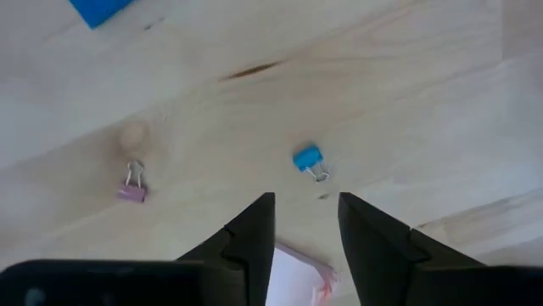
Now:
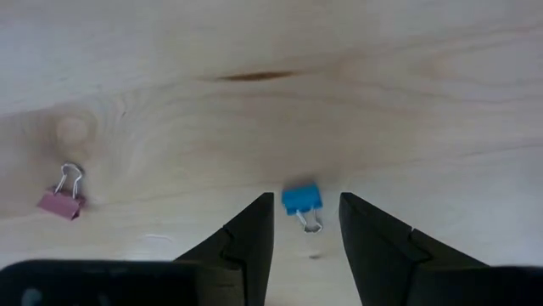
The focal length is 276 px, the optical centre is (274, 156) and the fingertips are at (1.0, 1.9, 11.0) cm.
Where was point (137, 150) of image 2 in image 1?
[179, 142]
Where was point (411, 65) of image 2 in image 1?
[358, 40]
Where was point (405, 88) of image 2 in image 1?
[359, 57]
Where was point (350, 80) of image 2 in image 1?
[320, 59]
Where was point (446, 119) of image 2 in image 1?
[392, 73]
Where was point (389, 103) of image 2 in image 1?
[351, 70]
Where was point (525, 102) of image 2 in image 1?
[443, 48]
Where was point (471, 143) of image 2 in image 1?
[414, 86]
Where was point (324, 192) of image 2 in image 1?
[323, 149]
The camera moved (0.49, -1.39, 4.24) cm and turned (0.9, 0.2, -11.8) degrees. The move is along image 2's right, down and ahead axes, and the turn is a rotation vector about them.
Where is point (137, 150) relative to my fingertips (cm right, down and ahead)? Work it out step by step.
In image 1: (179, 142)
Lens distortion: small
Corrected for the turn = (179, 142) rotated by (-0.9, -0.2, 11.8) degrees = (182, 127)
Shift in x = 182 - 137 = 45 px
Pixels from centre = 182 - 274 = -92 px
Depth = (focal length * move right - pixels from centre * move ahead) / shift = (276 * 0.49 - (-92) * 4.24) / 45 = (135.24 - (-390.08)) / 45 = 525.32 / 45 = 11.7 cm
Right of the camera = (x - centre x) * depth / focal length = (137 - 274) * 11.7 / 276 = -5.8 cm
Down from the camera = (y - centre y) * depth / focal length = (150 - 156) * 11.7 / 276 = -0.3 cm
Offset = (right, down, depth) - fingertips = (-5.8, -0.3, 11.7) - (1.0, 1.9, 11.0) = (-6.8, -2.2, 0.7) cm
Between the fingers? no
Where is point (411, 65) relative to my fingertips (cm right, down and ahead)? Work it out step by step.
In image 1: (358, 40)
Lens distortion: small
Corrected for the turn = (358, 40) rotated by (-0.9, -0.2, 11.8) degrees = (378, 65)
Shift in x = 378 - 411 = -33 px
Pixels from centre = 378 - 274 = 104 px
Depth = (focal length * move right - pixels from centre * move ahead) / shift = (276 * 0.49 - 104 * 4.24) / (-33) = (135.24 - 440.96) / (-33) = -305.72 / (-33) = 9.3 cm
Right of the camera = (x - centre x) * depth / focal length = (411 - 274) * 9.3 / 276 = 4.6 cm
Down from the camera = (y - centre y) * depth / focal length = (65 - 156) * 9.3 / 276 = -3.1 cm
Offset = (right, down, depth) - fingertips = (4.6, -3.1, 9.3) - (1.0, 1.9, 11.0) = (3.6, -5.0, -1.7) cm
Between the fingers? no
